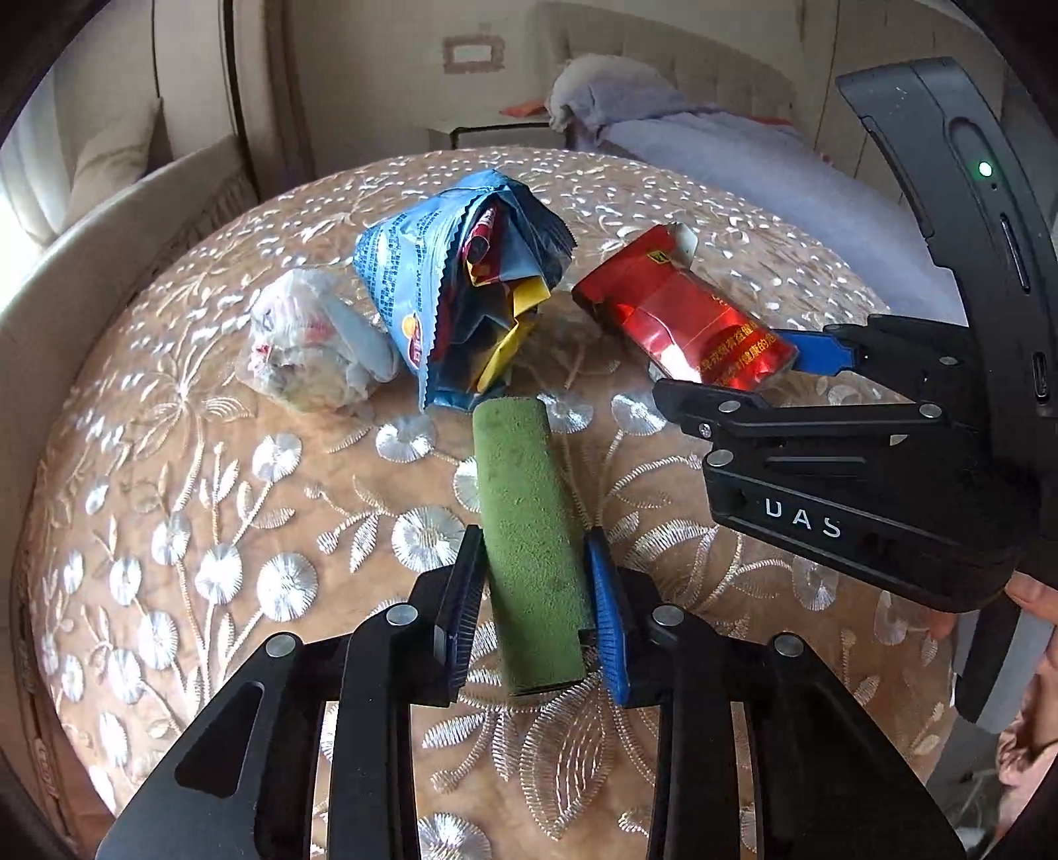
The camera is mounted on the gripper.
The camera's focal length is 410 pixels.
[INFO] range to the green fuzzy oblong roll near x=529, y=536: 0.104 m.
